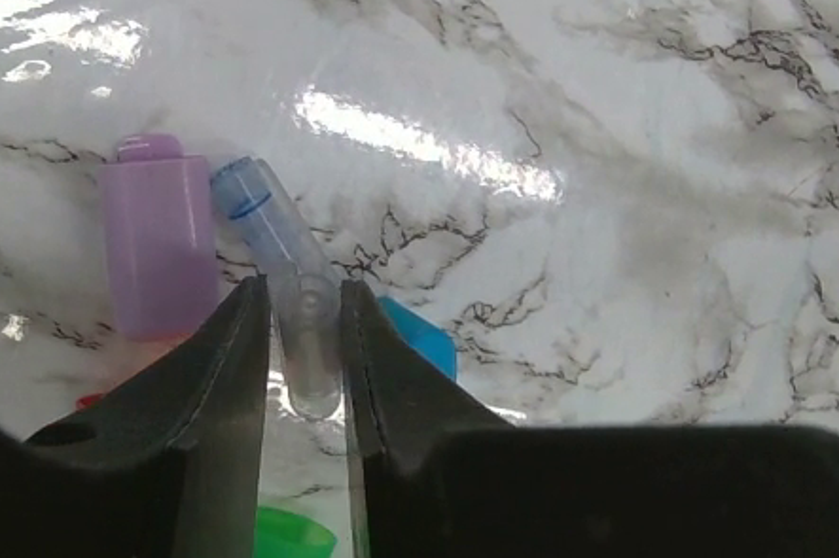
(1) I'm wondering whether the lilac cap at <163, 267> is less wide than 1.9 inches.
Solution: yes
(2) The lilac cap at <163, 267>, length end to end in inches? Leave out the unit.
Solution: 1.8
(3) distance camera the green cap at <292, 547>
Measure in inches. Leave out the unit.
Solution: 7.2
